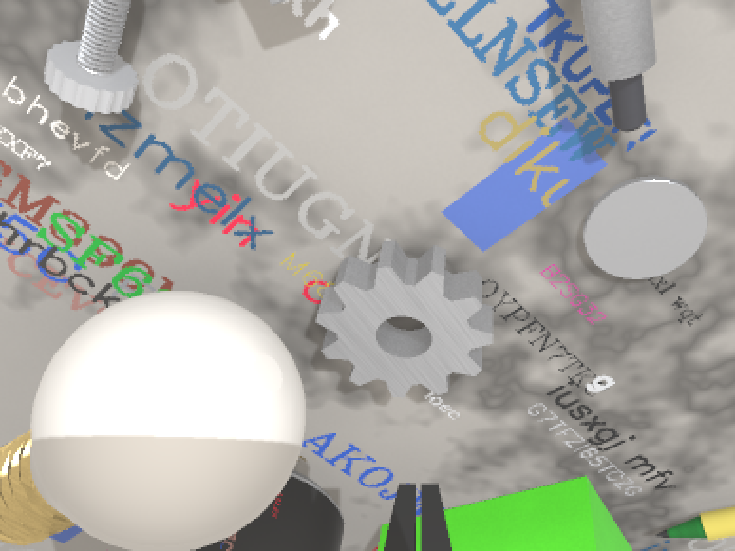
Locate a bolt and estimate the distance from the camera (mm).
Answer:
(95, 57), 117 mm

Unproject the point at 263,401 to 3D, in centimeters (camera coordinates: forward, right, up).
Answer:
(13.0, -2.0, -2.4)

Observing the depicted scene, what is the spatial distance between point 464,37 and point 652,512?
0.148 metres

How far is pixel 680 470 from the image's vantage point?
177 millimetres

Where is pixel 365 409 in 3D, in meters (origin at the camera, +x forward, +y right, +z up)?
(0.178, 0.000, -0.036)

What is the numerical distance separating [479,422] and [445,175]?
0.074 meters

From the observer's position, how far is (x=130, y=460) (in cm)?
11.9

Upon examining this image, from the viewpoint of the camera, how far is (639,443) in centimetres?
17.2

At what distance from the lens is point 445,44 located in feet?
0.384

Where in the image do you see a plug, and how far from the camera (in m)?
(618,19), 0.101 m

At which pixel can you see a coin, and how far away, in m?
(644, 227), 0.131 m

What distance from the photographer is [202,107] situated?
13.1 centimetres

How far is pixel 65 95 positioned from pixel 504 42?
75 millimetres

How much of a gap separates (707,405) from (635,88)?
0.091 meters

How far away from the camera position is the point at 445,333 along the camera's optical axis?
0.477ft

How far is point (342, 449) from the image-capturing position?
0.623 ft

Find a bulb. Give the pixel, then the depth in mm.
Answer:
[150, 430], 119 mm

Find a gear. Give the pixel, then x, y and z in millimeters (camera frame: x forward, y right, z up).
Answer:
(405, 297), at (141, 8, -5)

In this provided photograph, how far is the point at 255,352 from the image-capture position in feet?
0.439
